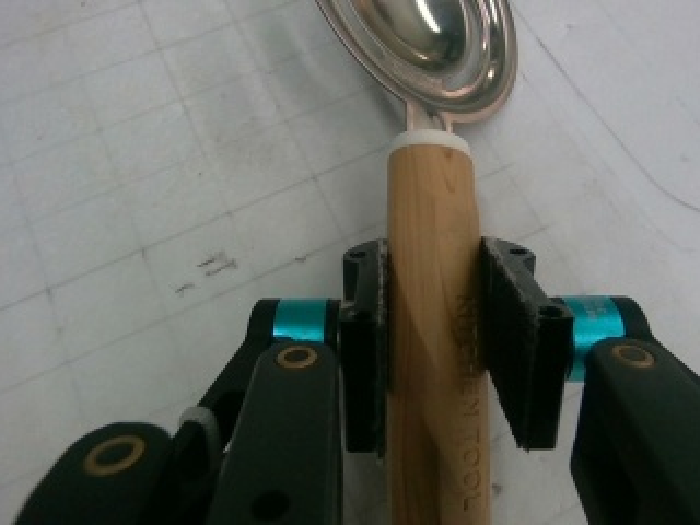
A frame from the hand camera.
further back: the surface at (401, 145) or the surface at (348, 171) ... the surface at (348, 171)
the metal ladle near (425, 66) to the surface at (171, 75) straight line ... 7.4 cm
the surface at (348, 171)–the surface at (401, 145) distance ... 3.3 cm
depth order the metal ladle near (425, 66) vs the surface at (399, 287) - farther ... the metal ladle near (425, 66)
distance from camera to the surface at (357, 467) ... 10.2 cm
